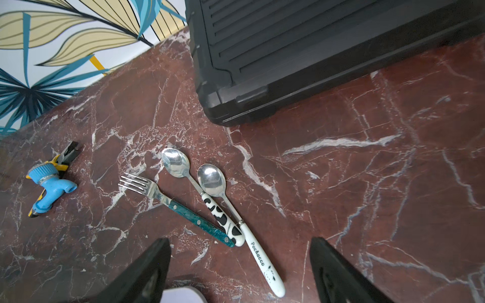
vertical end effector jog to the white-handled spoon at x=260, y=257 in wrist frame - Down 10.5 cm.
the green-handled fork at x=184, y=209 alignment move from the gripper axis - Left 8.3 cm and down 10.0 cm.
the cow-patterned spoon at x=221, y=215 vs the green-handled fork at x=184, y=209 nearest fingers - The cow-patterned spoon.
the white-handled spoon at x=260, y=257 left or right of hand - Right.
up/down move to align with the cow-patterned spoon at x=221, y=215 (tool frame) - Down 8.7 cm.
